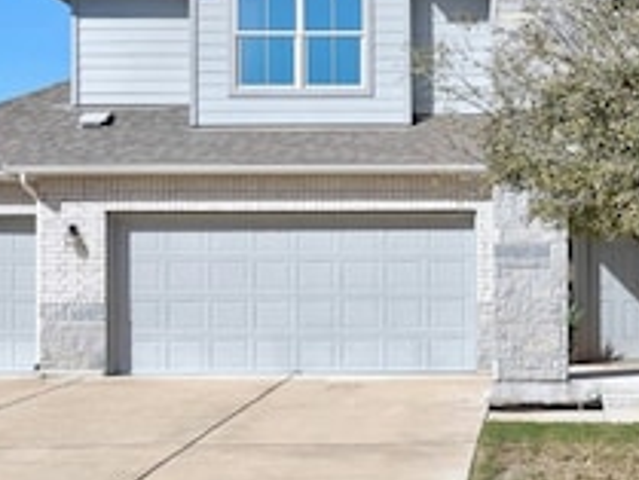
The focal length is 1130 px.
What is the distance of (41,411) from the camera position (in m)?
14.6

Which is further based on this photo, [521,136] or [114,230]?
[114,230]

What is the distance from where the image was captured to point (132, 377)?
1775cm

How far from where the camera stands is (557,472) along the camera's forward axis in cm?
1028

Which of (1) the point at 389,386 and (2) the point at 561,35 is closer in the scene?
(2) the point at 561,35

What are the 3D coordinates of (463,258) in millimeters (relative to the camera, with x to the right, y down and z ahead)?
(2156, 272, 16960)

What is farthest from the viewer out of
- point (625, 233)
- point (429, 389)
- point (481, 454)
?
point (429, 389)

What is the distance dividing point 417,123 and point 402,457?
770 cm

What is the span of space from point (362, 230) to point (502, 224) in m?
3.45

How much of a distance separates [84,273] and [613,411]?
27.0ft

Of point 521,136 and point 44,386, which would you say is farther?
point 44,386

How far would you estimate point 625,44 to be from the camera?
27.2ft

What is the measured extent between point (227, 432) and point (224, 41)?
7454 mm

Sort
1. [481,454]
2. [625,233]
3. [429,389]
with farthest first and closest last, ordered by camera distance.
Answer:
[429,389]
[481,454]
[625,233]

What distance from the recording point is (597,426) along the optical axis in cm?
1265

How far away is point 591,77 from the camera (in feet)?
26.6

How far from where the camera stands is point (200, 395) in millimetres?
15611

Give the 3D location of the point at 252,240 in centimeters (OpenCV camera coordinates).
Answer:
(-94, 0, 1761)

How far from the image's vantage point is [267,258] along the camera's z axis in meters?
17.6

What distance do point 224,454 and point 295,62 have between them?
803 centimetres

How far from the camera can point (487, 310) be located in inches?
657

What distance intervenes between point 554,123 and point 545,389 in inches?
252

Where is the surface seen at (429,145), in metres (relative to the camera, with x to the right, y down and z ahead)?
(1.66, -1.42, 17.00)
